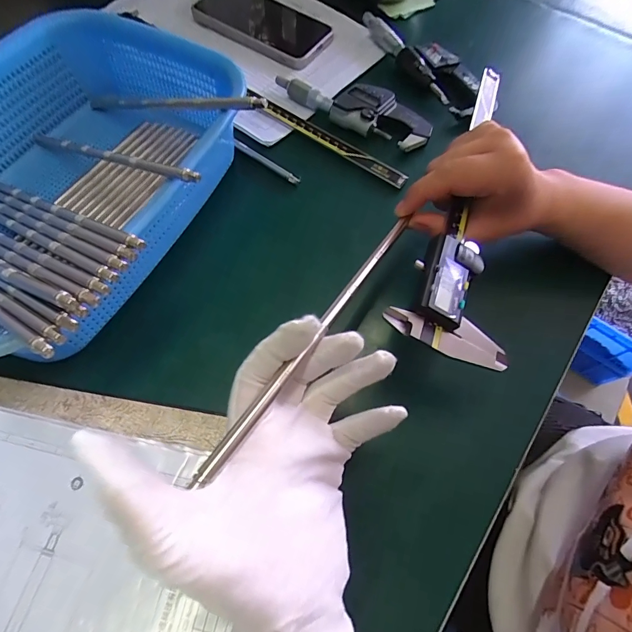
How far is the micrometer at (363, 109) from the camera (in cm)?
39.3
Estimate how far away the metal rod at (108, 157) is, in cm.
28.9
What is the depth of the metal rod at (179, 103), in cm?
31.7
